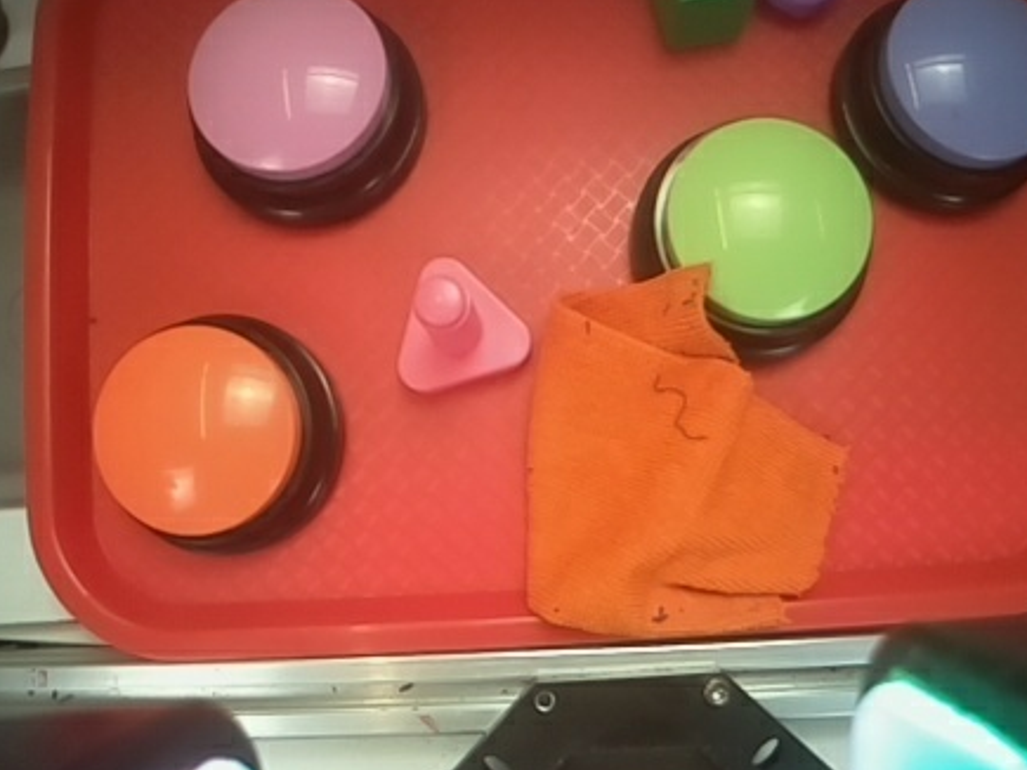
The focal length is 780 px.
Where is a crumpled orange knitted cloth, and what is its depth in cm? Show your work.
Location: (657, 473)
Edges: (687, 270), (687, 634)
Size in the image = 634 - 270 = 364 px
True size: about 12.3 cm
Depth = focal length * true size / size in the image = 780 * 12.3 / 364 = 26.4 cm
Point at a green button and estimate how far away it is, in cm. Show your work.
Location: (770, 218)
Edges: (670, 156), (855, 299)
Size in the image = sqrt((855 - 670)^2 + (299 - 156)^2) = 234 px
True size: about 8.1 cm
Depth = focal length * true size / size in the image = 780 * 8.1 / 234 = 27.0 cm
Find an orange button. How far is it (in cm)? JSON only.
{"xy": [204, 428], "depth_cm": 25.4}
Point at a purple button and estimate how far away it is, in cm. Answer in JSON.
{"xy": [971, 72], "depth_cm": 26.9}
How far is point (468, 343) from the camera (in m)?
0.271
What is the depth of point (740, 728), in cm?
26.3
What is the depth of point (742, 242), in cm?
26.2
